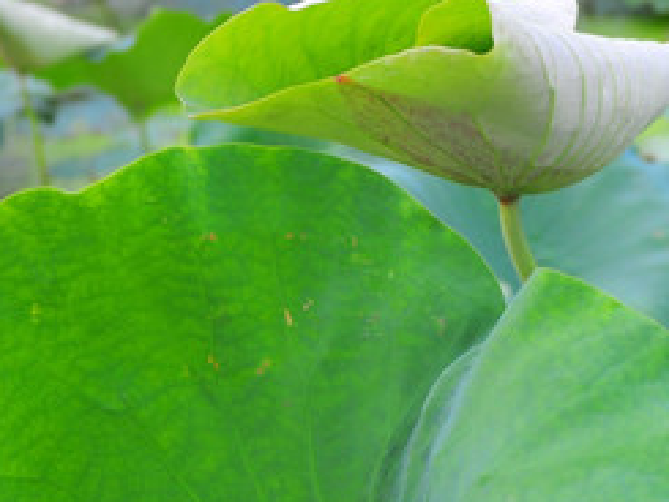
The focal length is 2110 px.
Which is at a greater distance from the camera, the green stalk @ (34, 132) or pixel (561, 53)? That would be the green stalk @ (34, 132).
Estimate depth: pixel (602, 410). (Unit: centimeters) That's 113.7 cm.
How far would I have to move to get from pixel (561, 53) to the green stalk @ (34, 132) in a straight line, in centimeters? I get 137.1 cm.
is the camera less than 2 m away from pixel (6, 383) yes
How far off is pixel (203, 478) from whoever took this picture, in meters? The camera is 1.189 m from pixel (203, 478).
